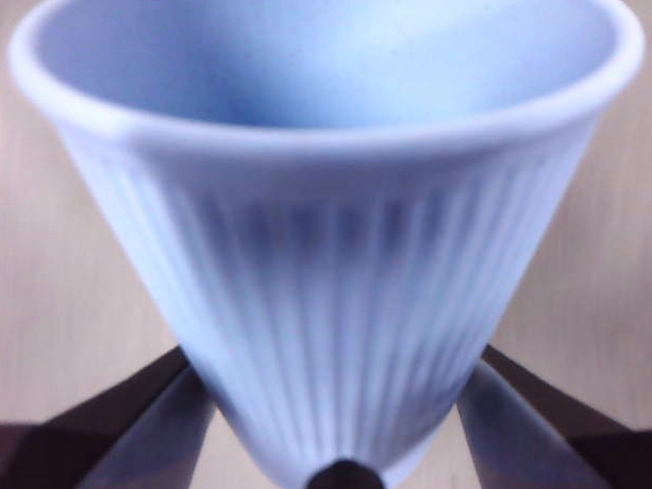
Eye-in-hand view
### Which has more distance from the camera: the spot at pixel 71,263 or the spot at pixel 515,253?
the spot at pixel 71,263

### From the camera, how far is the spot at pixel 140,340 in cm?
~23 cm

### Which has the larger depth value, the spot at pixel 134,294 or the spot at pixel 236,381?
the spot at pixel 134,294

### I want to know how far the spot at pixel 277,125 is from the camera. Use cm.
~12 cm

### Estimate how far from the lens the spot at pixel 594,48 is. Use cm.
~7 cm

